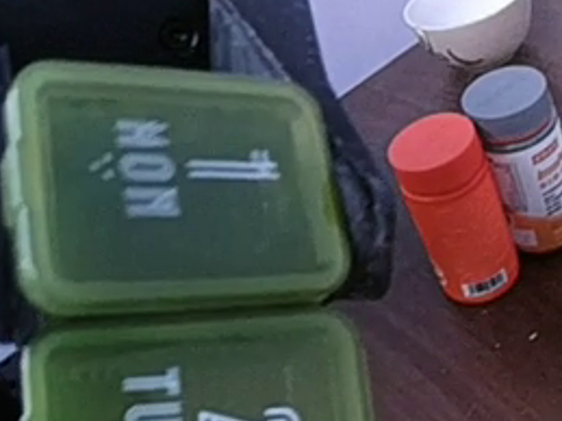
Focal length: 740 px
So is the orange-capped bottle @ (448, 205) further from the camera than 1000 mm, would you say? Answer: No
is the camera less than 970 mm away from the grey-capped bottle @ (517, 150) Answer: Yes
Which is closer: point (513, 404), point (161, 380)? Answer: Point (161, 380), by the look of it.
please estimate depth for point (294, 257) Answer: Depth: 86 mm.
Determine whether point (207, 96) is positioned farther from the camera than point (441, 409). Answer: No
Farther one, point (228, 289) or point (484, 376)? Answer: Point (484, 376), I'd say.
